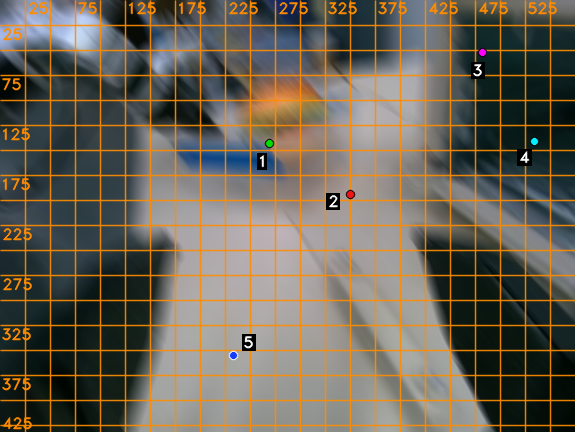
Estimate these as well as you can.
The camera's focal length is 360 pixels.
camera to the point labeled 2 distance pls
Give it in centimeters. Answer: 37.8 cm.
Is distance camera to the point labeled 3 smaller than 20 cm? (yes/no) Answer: No.
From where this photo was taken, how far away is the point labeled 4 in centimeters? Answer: 32.7 cm.
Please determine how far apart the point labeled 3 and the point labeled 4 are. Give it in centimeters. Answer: 11.1 cm.
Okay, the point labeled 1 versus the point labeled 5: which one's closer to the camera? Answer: The point labeled 5.
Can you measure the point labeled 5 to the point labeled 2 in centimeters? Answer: 20.6 cm.
